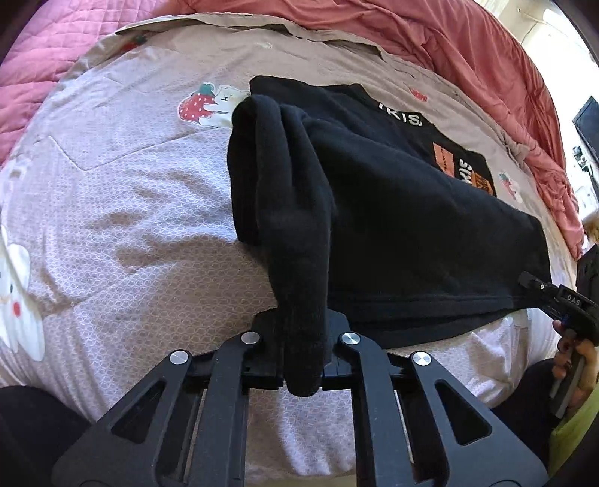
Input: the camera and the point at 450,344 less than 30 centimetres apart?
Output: yes
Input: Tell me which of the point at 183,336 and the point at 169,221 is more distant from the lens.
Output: the point at 169,221
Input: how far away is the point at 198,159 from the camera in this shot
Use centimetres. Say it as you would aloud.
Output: seventeen centimetres
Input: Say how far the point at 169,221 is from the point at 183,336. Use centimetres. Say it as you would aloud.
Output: seven centimetres
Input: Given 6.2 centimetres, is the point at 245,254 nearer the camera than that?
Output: no
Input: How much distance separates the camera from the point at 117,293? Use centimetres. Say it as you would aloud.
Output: eleven centimetres
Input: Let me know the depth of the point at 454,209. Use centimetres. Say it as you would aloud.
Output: fourteen centimetres
